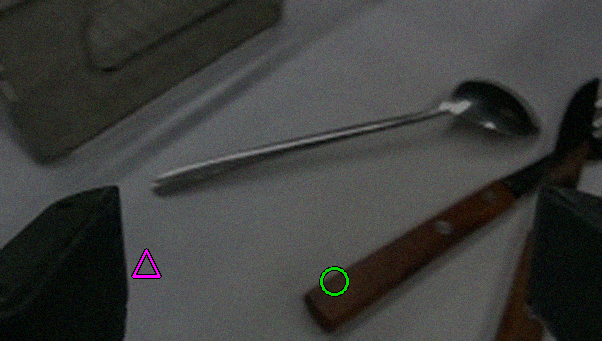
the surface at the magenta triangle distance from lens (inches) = 8.1
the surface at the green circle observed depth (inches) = 7.8
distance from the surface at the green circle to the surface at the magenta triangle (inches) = 2.8
